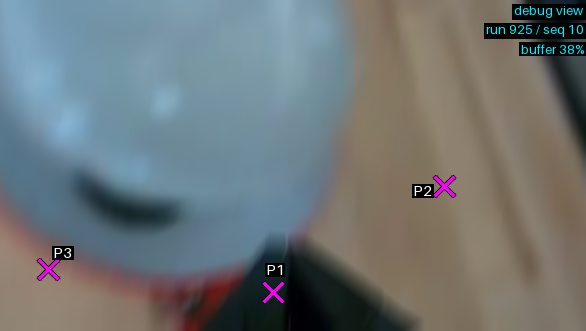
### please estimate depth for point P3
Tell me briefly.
Looks like 0.231 m.

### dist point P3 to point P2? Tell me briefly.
Roughly 0.244 m in a straight line.

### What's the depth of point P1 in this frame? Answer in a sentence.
That's 0.077 m.

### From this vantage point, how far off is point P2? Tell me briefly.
0.306 m or so.

